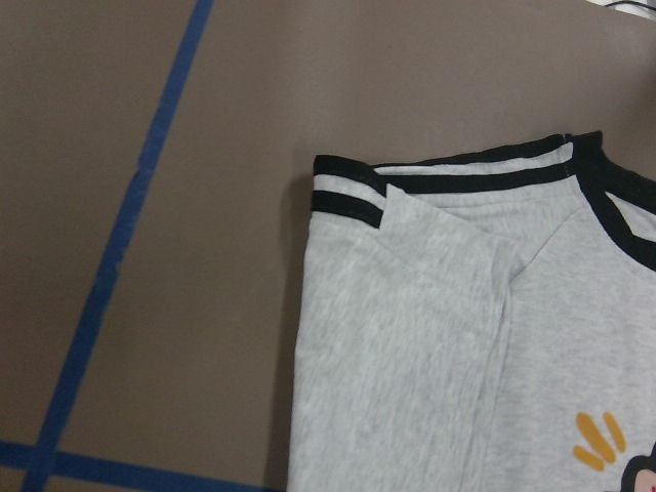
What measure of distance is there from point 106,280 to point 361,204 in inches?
5.28

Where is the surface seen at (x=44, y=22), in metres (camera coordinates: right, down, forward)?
(-0.158, -0.127, 0.264)

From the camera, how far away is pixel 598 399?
27.7cm

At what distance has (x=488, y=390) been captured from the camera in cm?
26.0

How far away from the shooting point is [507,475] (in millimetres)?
249

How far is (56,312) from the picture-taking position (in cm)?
22.2

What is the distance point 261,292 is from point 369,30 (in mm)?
194

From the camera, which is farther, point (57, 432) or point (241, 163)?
point (241, 163)

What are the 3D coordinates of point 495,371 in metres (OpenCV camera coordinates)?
(0.093, 0.068, 0.264)

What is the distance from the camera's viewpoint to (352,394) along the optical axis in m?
0.236

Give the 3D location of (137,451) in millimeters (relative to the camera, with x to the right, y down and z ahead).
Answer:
(-85, 91, 213)

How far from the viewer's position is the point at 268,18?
11.88 inches

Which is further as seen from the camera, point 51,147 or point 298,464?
point 51,147

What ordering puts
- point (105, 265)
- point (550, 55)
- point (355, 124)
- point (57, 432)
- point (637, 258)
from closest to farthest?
1. point (57, 432)
2. point (105, 265)
3. point (355, 124)
4. point (637, 258)
5. point (550, 55)

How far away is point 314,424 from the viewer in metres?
0.222

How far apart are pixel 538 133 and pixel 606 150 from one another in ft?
0.184

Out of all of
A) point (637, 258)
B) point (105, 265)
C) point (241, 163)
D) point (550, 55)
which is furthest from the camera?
point (550, 55)

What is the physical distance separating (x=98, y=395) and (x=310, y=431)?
0.319 ft

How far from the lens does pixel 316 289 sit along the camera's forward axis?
0.250 m

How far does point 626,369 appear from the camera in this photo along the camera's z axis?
0.288 m

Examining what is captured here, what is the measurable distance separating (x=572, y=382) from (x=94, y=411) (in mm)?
254

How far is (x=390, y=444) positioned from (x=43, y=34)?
28.7 centimetres

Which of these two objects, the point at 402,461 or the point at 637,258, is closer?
the point at 402,461
